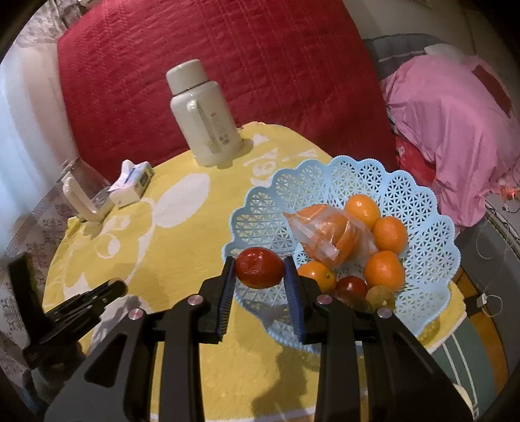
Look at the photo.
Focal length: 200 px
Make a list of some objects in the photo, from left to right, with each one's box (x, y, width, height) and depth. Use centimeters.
white thermos: [166, 59, 76, 108], 33.4 cm
blue plastic basket: [222, 156, 238, 196], 15.6 cm
clear plastic bag: [285, 204, 92, 65], 14.5 cm
orange fruit: [295, 204, 64, 64], 15.2 cm
orange fruit: [297, 261, 39, 32], 13.9 cm
orange fruit: [344, 194, 37, 37], 18.8 cm
orange fruit: [364, 251, 41, 41], 13.4 cm
orange fruit: [372, 216, 36, 39], 15.5 cm
red quilted cover: [395, 135, 41, 53], 84.9 cm

